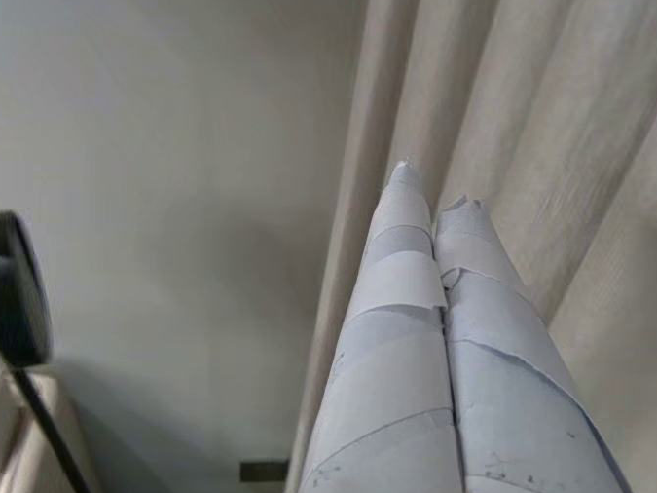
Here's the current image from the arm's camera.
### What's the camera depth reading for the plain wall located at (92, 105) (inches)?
25 inches

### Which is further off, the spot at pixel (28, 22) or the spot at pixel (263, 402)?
The spot at pixel (263, 402)

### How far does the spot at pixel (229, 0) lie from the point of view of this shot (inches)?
22 inches

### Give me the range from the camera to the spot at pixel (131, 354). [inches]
36 inches

